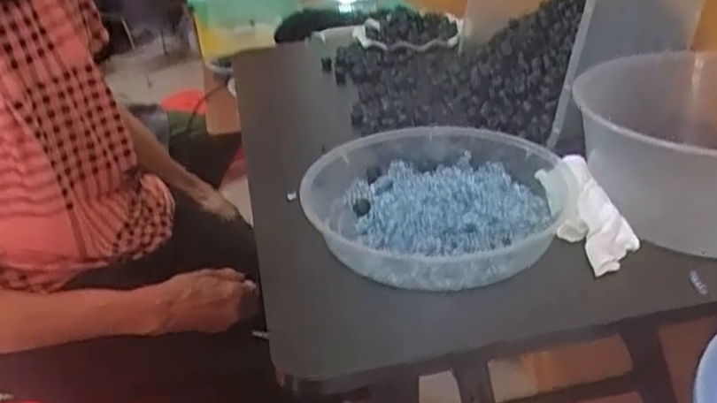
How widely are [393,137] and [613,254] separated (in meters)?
0.261

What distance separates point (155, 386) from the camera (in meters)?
0.709

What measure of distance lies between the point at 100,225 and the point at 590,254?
56.3cm

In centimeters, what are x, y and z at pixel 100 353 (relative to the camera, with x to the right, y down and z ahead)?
(-27.2, 16.0, 68.4)

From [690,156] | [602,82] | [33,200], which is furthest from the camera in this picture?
[33,200]

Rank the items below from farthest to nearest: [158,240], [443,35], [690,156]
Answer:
[443,35] > [158,240] > [690,156]

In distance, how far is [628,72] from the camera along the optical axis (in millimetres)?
606

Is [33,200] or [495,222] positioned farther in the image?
[33,200]

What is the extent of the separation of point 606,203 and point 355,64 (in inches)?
22.75

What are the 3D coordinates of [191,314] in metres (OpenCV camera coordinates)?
(-0.185, 0.125, 0.721)

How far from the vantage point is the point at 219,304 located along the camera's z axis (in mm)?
739

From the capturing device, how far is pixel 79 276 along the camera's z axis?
72.1 cm

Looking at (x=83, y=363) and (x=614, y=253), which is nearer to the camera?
(x=614, y=253)

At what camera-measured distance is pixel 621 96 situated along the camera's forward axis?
617mm

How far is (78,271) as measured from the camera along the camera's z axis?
721 mm

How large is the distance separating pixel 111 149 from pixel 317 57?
2.462 feet

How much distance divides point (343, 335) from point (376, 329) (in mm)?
25

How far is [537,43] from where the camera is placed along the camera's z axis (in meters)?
0.838

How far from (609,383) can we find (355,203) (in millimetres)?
292

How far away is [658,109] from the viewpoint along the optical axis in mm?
641

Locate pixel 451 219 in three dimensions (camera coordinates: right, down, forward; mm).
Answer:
(77, 15, 533)

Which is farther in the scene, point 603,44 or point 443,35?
point 443,35

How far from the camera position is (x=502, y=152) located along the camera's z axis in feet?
2.202
